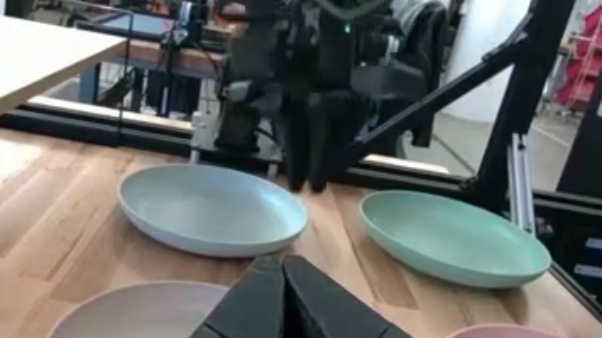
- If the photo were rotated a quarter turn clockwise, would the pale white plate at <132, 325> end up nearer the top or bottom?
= top
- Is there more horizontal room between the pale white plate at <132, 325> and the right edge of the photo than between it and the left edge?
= yes
